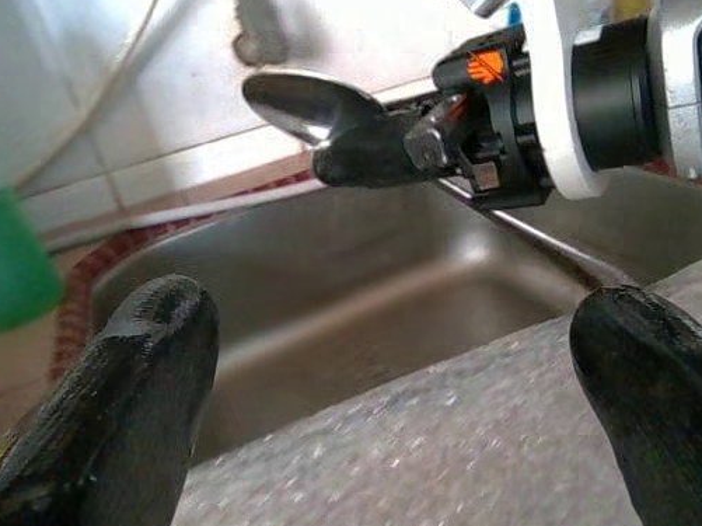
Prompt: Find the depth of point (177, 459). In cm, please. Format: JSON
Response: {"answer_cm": 8}

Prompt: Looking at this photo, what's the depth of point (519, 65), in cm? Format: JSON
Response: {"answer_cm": 19}

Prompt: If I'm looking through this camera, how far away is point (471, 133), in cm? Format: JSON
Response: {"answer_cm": 20}

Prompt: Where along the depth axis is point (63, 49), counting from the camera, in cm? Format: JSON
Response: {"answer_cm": 47}

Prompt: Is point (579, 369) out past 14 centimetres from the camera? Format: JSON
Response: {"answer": false}

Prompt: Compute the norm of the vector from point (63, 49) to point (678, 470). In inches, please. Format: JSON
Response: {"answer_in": 21}

